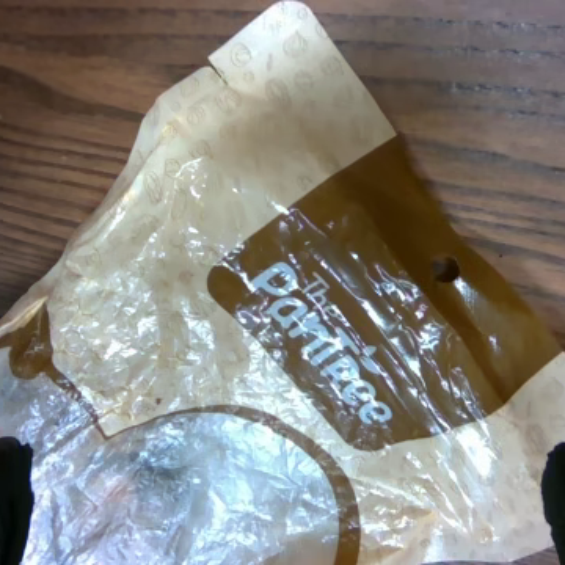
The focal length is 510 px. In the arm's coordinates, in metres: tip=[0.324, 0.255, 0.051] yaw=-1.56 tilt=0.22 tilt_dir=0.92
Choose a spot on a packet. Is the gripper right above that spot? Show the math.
Packet: pixel (292, 394)
Going straight down, the gripper lands at: (328, 365)
Error right in the picture ≈ -0.010 m
Error up in the picture ≈ -0.010 m
Picture right, in the arm's axes = (cos(yaw), sin(yaw)) = (cos(-1.56), sin(-1.56)) = (0.011, -1.000)
Picture up, in the arm's axes = (-sin(yaw), cos(yaw)) = (1.000, 0.011)
Move = error right × picture right + error up × picture up = -0.010 × (0.011, -1.000) + (-0.010) × (1.000, 0.011) = (-0.010, 0.010) m
New position = tip + move = (0.324, 0.255) + (-0.010, 0.010) = (0.314, 0.265) m
Length of the move = √((-0.010)² + 0.010²) = 0.014 m
Lined up (within 0.02 m)? 0.014 < 0.02, so yes
